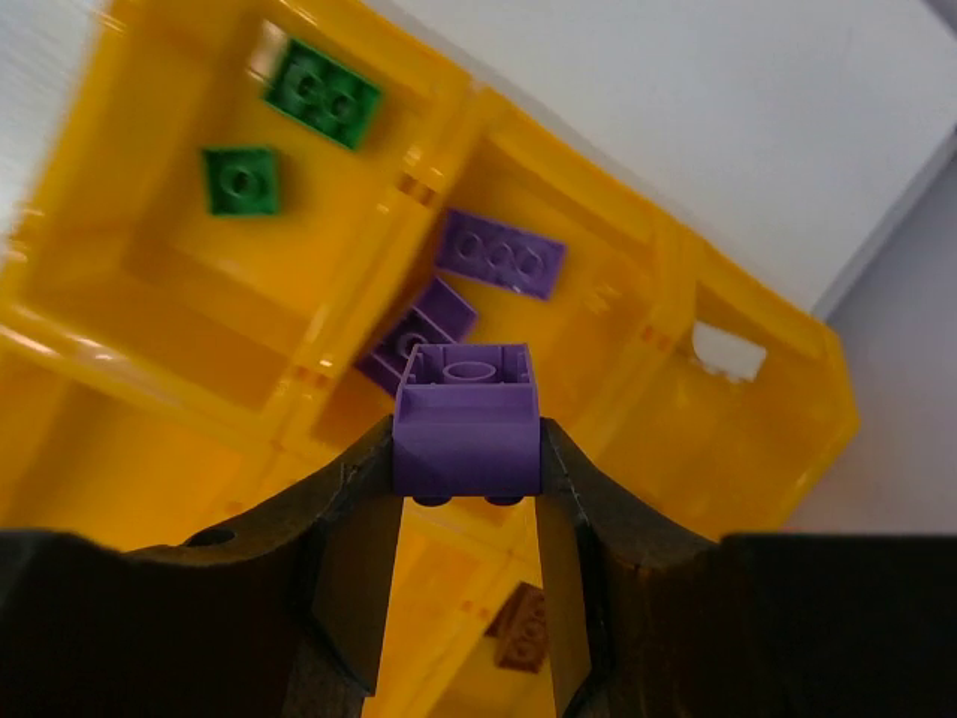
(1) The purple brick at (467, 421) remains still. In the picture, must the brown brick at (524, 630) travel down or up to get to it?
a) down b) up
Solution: b)
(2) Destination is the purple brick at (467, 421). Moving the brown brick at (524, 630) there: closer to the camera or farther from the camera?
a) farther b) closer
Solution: b)
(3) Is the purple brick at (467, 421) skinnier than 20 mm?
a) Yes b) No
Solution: b)
